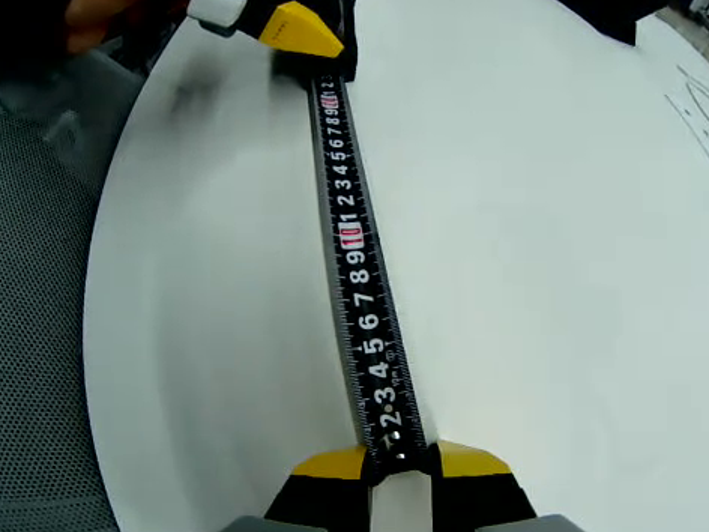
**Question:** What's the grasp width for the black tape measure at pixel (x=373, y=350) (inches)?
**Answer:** 0.9 inches

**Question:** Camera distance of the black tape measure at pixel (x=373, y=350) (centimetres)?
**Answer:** 12.4 centimetres

